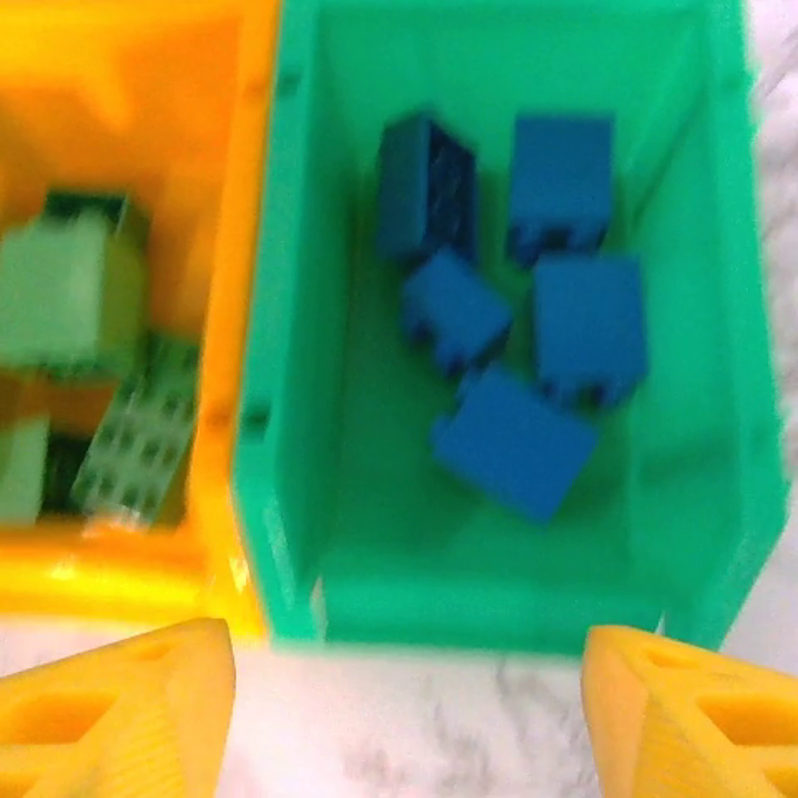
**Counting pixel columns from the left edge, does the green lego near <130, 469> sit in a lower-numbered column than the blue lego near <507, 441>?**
yes

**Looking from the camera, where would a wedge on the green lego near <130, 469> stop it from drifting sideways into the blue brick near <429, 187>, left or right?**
right

